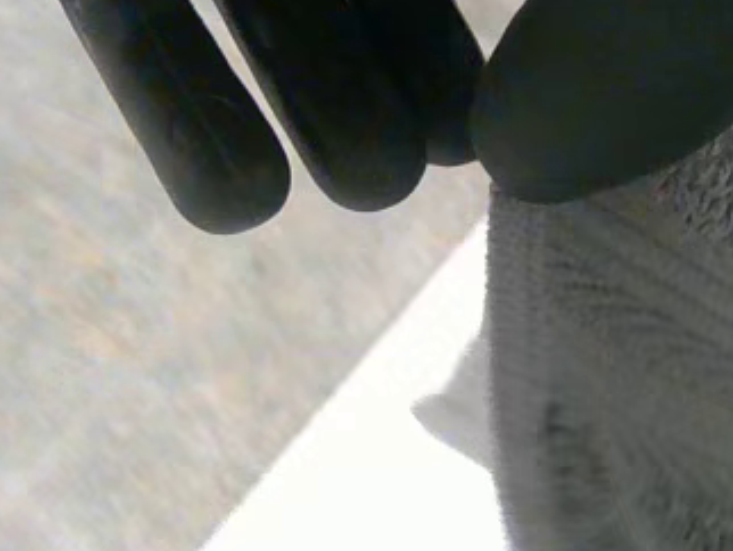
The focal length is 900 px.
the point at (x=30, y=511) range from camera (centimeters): 62.0
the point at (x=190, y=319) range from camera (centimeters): 62.6
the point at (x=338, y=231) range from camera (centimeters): 63.7
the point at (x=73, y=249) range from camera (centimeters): 61.2
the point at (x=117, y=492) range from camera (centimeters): 62.7
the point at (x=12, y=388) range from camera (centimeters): 61.3
